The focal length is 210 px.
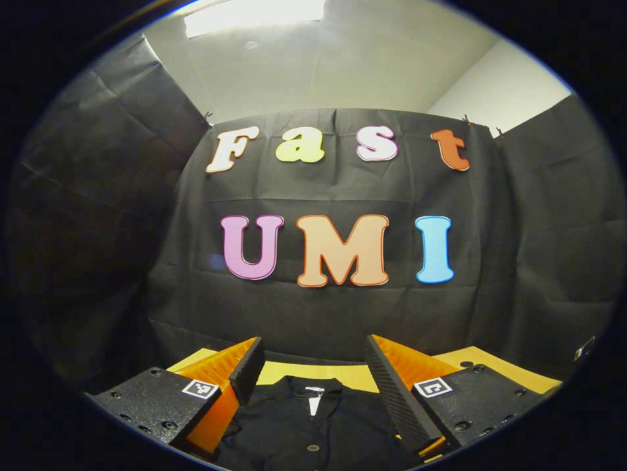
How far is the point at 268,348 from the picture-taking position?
729mm

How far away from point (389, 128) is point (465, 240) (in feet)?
2.129

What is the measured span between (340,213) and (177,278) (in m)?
0.821

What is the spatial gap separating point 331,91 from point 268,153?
1439 mm

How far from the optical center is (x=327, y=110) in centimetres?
89.7

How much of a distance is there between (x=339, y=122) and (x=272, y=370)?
47.38 inches

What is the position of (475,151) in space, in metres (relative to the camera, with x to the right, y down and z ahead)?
(0.743, -0.443, 0.665)

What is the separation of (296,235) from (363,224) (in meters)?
0.261

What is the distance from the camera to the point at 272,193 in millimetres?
870

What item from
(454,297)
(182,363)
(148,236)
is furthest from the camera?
(148,236)

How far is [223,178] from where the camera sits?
36.60 inches

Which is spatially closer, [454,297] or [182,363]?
[182,363]

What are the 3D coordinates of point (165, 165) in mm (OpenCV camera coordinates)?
(-708, -385, 755)

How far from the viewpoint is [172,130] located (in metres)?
0.693

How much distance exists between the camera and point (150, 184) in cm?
69.6

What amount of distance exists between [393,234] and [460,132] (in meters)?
0.727

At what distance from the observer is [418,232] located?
0.713 m

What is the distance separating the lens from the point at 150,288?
2.494 feet

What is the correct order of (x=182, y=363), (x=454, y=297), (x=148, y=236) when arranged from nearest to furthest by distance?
(x=182, y=363), (x=454, y=297), (x=148, y=236)

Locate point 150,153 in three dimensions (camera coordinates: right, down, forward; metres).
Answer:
(-0.705, -0.404, 0.625)

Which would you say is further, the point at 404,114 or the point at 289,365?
the point at 404,114

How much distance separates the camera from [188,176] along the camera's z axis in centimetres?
92.8
